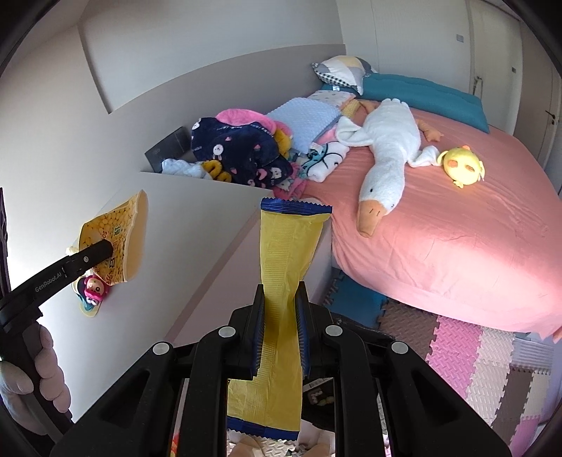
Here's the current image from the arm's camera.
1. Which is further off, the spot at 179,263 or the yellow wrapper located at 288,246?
It's the spot at 179,263.
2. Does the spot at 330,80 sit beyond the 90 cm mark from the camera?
Yep.
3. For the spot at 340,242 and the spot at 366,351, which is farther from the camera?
The spot at 340,242.
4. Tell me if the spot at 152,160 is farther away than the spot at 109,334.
Yep.
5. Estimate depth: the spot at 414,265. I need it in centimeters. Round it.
Depth: 63 cm.
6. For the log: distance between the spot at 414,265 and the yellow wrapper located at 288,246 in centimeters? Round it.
About 70 cm.
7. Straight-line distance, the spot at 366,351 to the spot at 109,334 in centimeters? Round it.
Around 33 cm.
